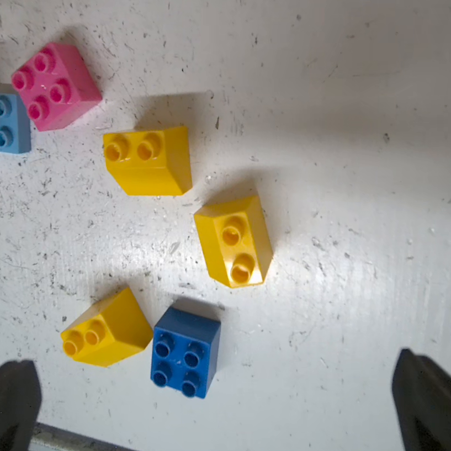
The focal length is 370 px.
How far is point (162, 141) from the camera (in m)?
0.16
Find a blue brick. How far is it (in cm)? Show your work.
Position in the image: (184, 333)
Opposite edges: (152, 349), (216, 356)
Span in pixels = √((216 − 152)² + (356 − 349)²) = 64 px
Physical span ≈ 3.3 cm
Distance from the camera = focal length × physical span / span in pixels = 370 × 3.3 / 64 = 19.1 cm
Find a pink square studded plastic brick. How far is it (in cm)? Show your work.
Position in the image: (55, 86)
Opposite edges: (24, 102), (87, 69)
Span in pixels = √((87 − 24)² + (102 − 69)²) = 71 px
Physical span ≈ 3.6 cm
Distance from the camera = focal length × physical span / span in pixels = 370 × 3.6 / 71 = 18.8 cm
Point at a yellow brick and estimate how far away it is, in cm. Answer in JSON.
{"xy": [110, 333], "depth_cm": 19.0}
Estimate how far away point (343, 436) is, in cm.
19.6
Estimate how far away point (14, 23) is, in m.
0.21
